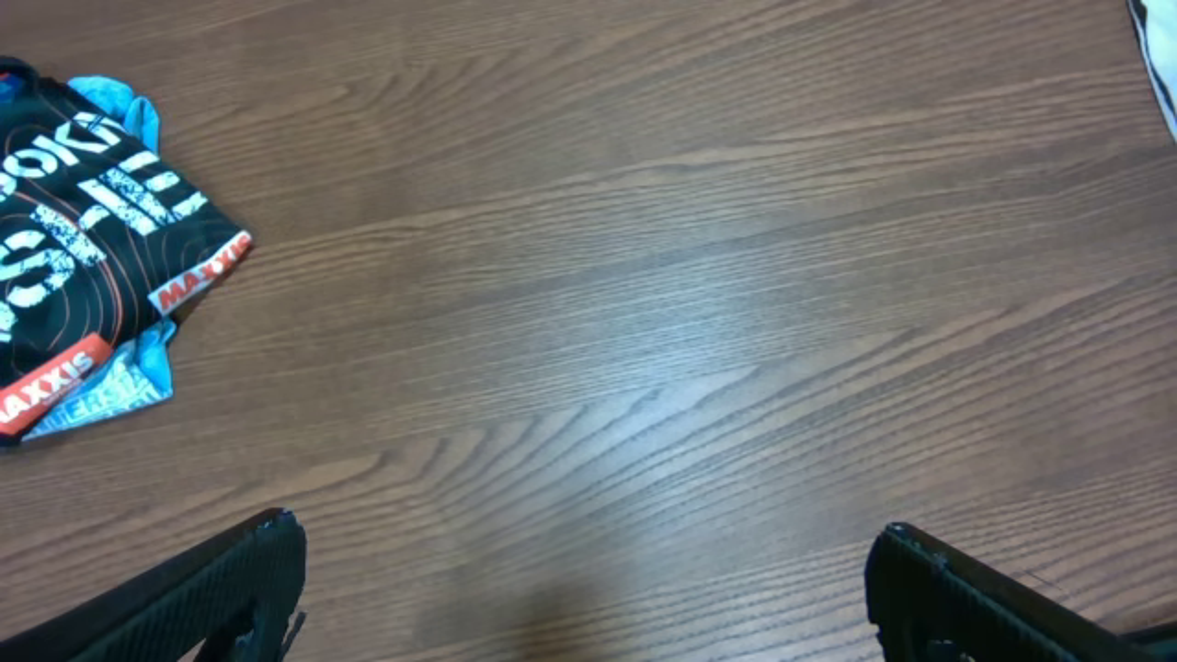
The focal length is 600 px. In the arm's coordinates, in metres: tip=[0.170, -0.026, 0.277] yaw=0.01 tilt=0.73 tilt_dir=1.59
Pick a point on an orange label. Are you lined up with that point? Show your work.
Orange label: pixel (39, 388)
Where the gripper would land, going straight down: (588, 511)
Offset right in the image ~ -0.316 m
Offset up in the image ~ 0.063 m
Image right, in the arm's axes = (cos(yaw), sin(yaw)) = (cos(0.01), sin(0.01)) = (1.000, 0.010)
Image up, in the arm's axes = (-sin(yaw), cos(yaw)) = (-0.010, 1.000)
Move = offset right * image right + offset up * image up = -0.316 * (1.000, 0.010) + 0.063 * (-0.010, 1.000) = (-0.317, 0.060) m
New position = tip + move = (0.170, -0.026) + (-0.317, 0.060) = (-0.147, 0.034) m
Distance to move = sqrt((-0.317)**2 + 0.060**2) = 0.323 m
Lined up (within 0.02 m)? 0.323 >= 0.02, so no
